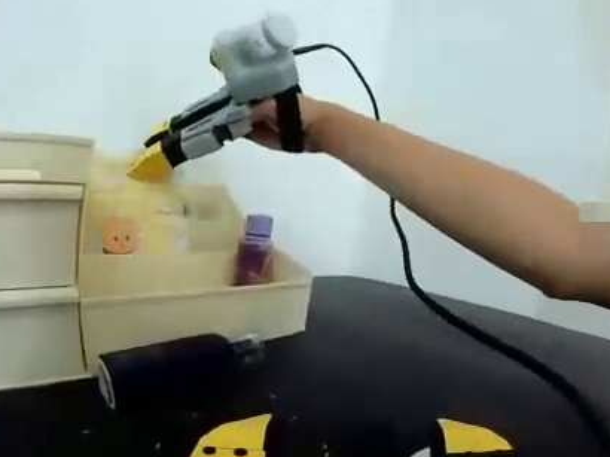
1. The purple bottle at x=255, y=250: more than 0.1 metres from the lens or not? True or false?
true
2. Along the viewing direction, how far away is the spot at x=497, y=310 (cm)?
49 centimetres
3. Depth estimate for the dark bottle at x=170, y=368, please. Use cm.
16 centimetres
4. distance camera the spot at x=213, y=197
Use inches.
16 inches
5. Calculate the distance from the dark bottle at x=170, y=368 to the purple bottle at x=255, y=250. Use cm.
16 centimetres
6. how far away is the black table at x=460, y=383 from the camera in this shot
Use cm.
21 centimetres
